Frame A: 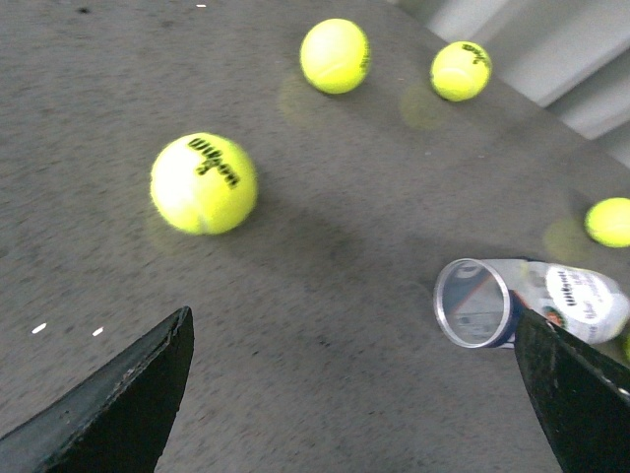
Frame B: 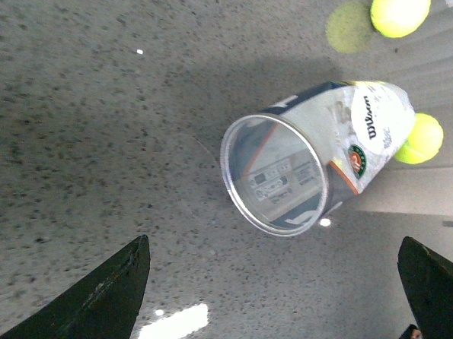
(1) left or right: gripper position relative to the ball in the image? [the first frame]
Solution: right
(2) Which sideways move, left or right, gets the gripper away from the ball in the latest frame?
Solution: left
